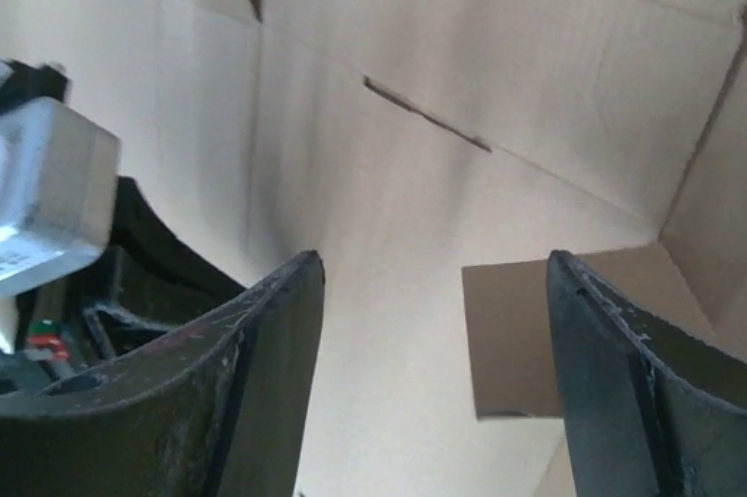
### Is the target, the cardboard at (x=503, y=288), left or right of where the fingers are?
For the cardboard at (x=503, y=288), it's right.

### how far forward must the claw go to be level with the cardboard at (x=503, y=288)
0.5 centimeters ahead.

